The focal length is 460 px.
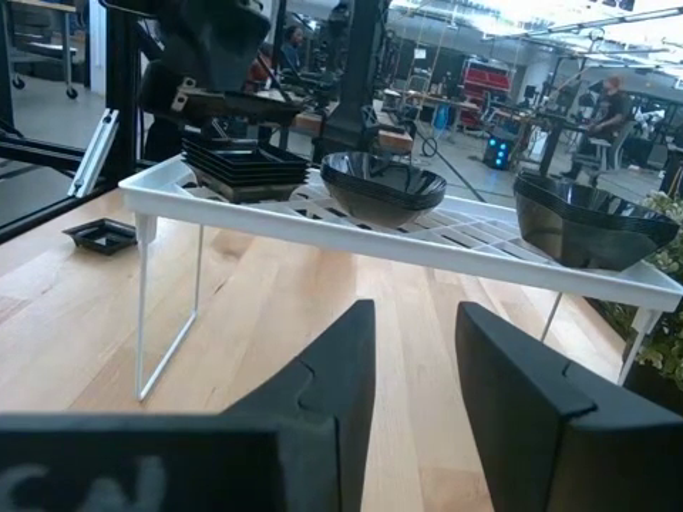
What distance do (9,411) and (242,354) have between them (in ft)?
0.506

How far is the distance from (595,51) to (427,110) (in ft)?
4.883

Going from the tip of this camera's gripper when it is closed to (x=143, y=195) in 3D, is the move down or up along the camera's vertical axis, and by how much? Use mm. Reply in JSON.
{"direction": "up", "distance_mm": 51}

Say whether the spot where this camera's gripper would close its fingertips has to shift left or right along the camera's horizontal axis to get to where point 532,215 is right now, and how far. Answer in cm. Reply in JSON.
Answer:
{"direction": "right", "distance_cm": 11.1}

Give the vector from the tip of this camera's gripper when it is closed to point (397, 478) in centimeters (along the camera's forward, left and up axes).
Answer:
(18.8, -1.9, -12.5)

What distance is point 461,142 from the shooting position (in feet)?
13.378

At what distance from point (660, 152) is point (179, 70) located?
4638 millimetres

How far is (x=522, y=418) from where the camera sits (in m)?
0.068

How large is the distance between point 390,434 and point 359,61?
1.655ft

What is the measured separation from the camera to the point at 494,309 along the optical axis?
21.59 inches

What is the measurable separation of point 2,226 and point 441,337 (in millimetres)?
476

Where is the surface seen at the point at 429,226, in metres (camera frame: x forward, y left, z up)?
(0.312, -0.060, 0.020)

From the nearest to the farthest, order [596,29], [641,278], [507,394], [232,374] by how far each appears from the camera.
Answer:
[507,394] → [641,278] → [232,374] → [596,29]

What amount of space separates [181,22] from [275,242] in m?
0.318

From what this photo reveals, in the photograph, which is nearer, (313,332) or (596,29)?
(313,332)

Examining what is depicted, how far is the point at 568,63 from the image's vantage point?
3818 millimetres

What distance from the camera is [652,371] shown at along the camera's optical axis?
356 millimetres

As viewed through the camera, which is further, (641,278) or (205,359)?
(205,359)

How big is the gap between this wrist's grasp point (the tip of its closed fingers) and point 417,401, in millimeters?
283

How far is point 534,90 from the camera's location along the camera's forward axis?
3.904 meters

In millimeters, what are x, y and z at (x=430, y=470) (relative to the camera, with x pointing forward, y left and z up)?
(307, -60, -145)

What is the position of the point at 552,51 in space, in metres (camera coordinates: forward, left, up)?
(3.809, -1.799, 1.738)

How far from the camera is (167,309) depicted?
42.7 cm

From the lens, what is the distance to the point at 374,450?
31.6cm

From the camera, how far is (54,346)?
355mm

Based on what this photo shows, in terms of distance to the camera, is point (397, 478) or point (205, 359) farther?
point (205, 359)

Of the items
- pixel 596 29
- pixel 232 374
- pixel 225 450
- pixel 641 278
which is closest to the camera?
pixel 225 450
